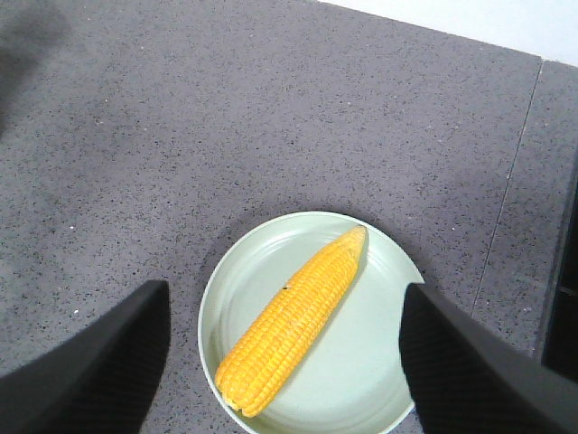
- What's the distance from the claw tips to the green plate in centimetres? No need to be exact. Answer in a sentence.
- I estimate 26 centimetres.
